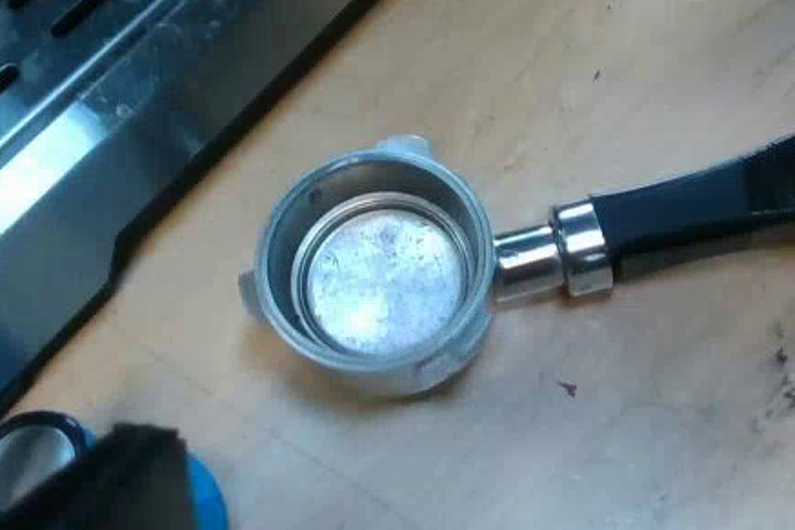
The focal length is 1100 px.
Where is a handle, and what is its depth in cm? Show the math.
Location: (792, 192)
Edges: (716, 167), (741, 249)
Span in pixels = sqrt((741 - 716)**2 + (249 - 167)**2) = 86 px
Physical span ~ 2.3 cm
Depth = focal length * physical span / span in pixels = 1100 * 2.3 / 86 = 29.4 cm
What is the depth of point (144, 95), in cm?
27.8
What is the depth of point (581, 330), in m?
0.308
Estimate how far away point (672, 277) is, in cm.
31.6
